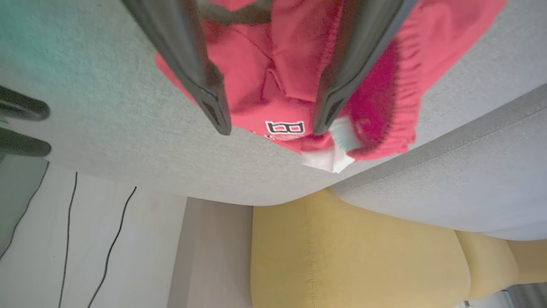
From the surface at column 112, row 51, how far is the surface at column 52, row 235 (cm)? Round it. Roughly 81 cm
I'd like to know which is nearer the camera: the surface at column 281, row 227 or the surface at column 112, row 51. The surface at column 112, row 51
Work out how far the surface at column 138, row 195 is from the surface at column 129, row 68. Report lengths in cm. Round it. Roughly 82 cm
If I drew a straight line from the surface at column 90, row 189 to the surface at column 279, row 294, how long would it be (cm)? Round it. Roughly 73 cm
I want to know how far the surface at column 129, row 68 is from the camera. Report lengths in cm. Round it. Roughly 16 cm
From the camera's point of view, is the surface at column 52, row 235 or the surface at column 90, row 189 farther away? The surface at column 90, row 189
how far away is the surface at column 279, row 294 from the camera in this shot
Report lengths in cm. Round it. Roughly 54 cm
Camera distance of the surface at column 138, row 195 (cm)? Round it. Roughly 82 cm
